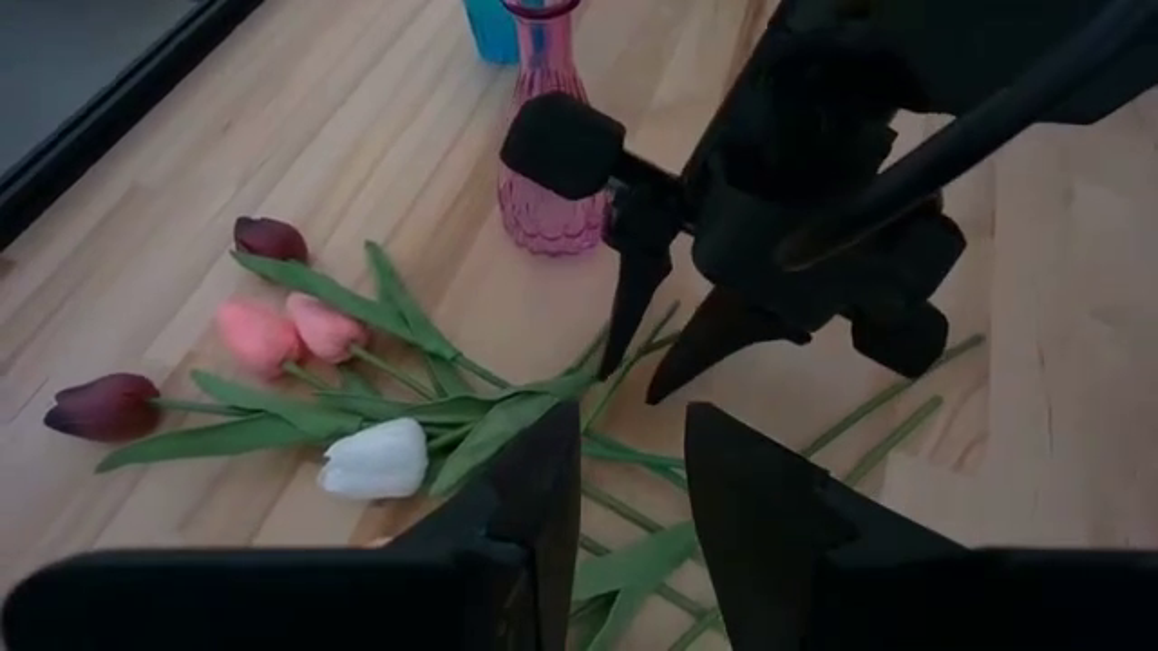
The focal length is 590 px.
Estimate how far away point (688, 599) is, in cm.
26.0
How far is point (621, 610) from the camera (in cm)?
25.9
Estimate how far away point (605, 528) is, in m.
0.276
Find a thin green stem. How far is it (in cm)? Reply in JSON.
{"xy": [882, 398], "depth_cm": 30.5}
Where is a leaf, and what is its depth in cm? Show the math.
Location: (256, 433)
Opposite edges: (107, 456), (293, 427)
Apparent size = sqrt((293 - 107)^2 + (456 - 427)^2) = 188 px
Real size ≈ 9.5 cm
Distance from the camera = focal length * real size / apparent size = 590 * 9.5 / 188 = 29.8 cm
